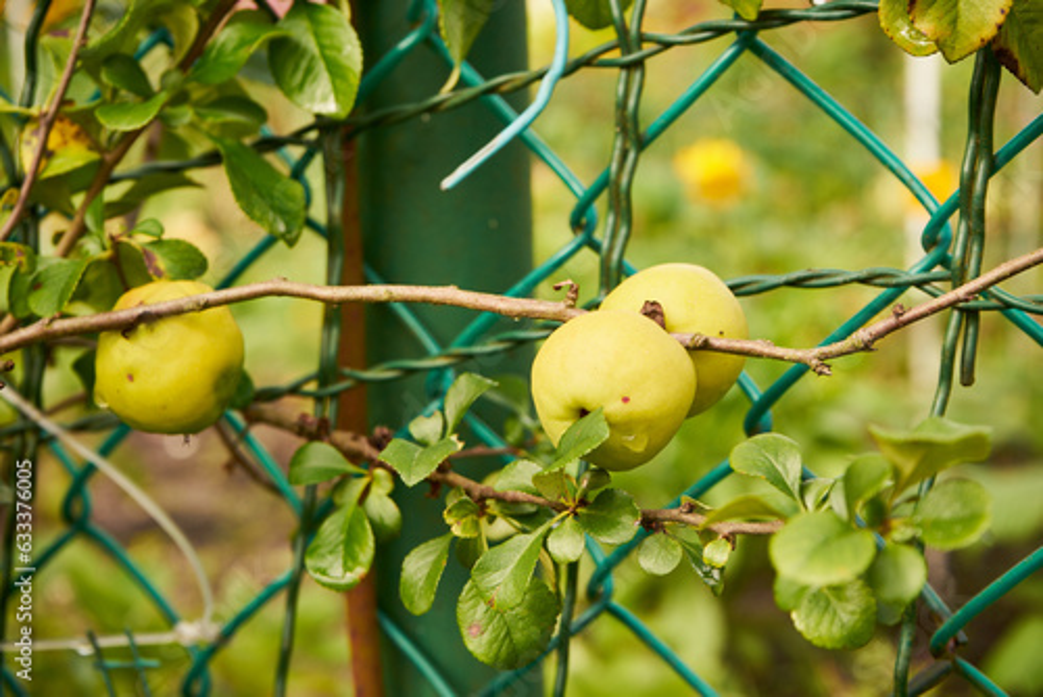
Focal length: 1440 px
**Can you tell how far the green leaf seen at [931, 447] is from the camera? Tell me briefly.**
Roughly 44.3 cm.

